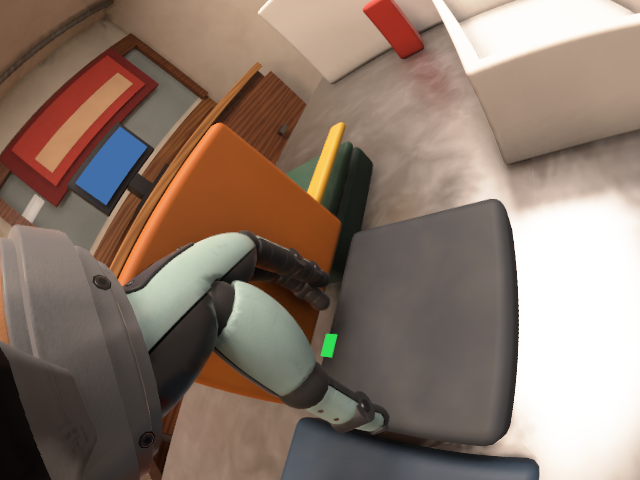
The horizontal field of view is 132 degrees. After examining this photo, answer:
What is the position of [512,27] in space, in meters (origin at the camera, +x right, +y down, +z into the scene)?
(0.299, -0.330, 0.265)

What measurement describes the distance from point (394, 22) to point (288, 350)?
1.906ft

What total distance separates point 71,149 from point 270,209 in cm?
260.2

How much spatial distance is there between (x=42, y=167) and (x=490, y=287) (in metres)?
2.72

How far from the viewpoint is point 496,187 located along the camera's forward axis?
0.670 feet

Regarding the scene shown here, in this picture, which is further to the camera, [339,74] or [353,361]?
[339,74]

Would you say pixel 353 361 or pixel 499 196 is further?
pixel 499 196

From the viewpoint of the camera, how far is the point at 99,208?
1268 millimetres

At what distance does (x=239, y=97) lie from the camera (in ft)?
6.09

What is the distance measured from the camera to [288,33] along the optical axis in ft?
1.89

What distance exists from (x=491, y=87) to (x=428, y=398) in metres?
0.20

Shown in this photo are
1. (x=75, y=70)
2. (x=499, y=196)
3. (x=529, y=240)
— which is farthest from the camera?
(x=75, y=70)

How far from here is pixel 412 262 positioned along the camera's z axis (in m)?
0.18

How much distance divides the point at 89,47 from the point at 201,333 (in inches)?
141.29

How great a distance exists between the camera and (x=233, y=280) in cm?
8.6

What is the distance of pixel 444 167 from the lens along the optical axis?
0.26m

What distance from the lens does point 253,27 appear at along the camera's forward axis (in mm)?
1957

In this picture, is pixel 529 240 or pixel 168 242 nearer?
pixel 168 242

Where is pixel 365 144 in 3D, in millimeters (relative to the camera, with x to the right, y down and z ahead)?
(68, -143, 395)

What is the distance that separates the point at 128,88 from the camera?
198.7cm

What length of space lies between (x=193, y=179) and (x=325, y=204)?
15.4 cm

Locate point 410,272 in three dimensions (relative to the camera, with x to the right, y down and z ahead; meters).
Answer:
(0.059, 0.021, 0.175)

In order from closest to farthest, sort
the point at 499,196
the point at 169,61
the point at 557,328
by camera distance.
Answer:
1. the point at 557,328
2. the point at 499,196
3. the point at 169,61
